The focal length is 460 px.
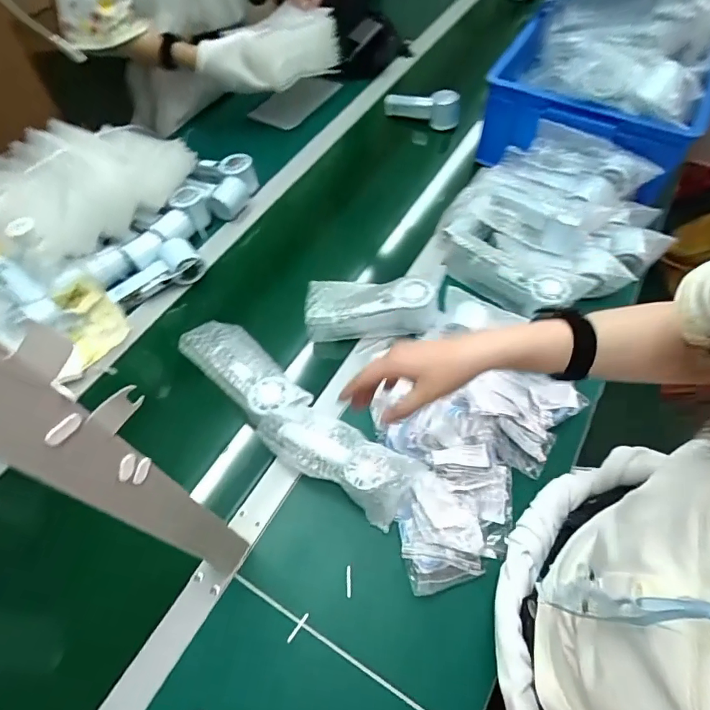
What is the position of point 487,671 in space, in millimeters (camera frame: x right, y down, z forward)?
(141, 336, 487)

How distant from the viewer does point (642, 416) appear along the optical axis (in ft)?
2.50

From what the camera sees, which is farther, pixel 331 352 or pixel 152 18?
pixel 152 18

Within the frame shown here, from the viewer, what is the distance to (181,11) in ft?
2.91

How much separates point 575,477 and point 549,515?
0.196ft

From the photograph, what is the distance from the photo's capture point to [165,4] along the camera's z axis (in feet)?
2.85

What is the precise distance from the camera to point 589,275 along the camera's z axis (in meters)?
0.67

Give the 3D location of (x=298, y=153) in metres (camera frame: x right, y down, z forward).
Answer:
(-0.133, -0.478, 1.087)

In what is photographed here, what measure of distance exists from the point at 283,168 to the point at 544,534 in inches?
37.88

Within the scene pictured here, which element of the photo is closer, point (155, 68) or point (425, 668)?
point (425, 668)

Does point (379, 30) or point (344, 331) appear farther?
point (379, 30)

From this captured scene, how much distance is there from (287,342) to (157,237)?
0.76m

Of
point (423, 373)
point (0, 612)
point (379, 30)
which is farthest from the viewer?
point (379, 30)

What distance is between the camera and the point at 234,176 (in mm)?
825

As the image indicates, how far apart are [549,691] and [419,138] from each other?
3.194ft

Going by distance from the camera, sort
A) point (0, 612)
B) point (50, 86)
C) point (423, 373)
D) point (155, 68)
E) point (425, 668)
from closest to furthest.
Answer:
point (423, 373), point (425, 668), point (0, 612), point (155, 68), point (50, 86)

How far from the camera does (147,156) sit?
0.76 m

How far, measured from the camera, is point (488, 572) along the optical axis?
1.721ft

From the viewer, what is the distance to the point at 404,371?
401 mm

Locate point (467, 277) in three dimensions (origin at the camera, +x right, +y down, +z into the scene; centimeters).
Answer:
(17.9, -12.4, 73.3)

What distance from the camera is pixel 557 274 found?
2.240ft

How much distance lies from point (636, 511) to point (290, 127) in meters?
0.99

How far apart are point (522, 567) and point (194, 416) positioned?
0.87 m
